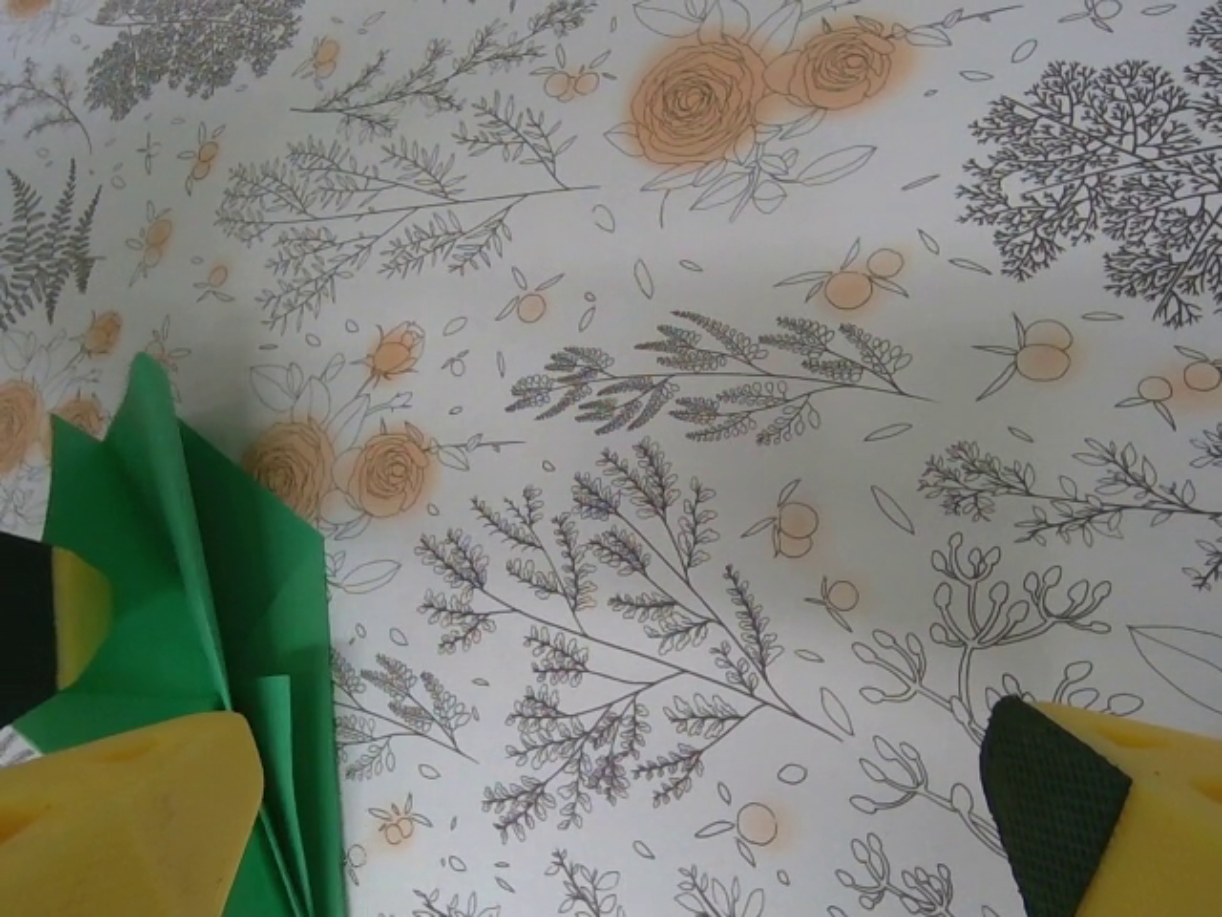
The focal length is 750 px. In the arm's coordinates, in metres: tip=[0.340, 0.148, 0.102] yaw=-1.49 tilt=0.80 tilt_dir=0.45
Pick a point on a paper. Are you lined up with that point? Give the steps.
Paper: at (863, 272)
Spot straight below the gripper: (754, 712)
Error right in the image ≈ 0.036 m
Error up in the image ≈ 0.106 m
Image right, in the arm's axes = (cos(yaw), sin(yaw)) = (cos(-1.49), sin(-1.49)) = (0.081, -0.997)
Image up, in the arm's axes = (-sin(yaw), cos(yaw)) = (0.997, 0.081)
Move = error right × image right + error up × image up = 0.036 × (0.081, -0.997) + 0.106 × (0.997, 0.081) = (0.109, -0.027) m
Target = tip + move = (0.340, 0.148) + (0.109, -0.027) = (0.449, 0.121) m
Distance to move = √(0.109² + (-0.027)²) = 0.112 m
Lined up (within 0.02 m)? 0.112 ≥ 0.02, so no
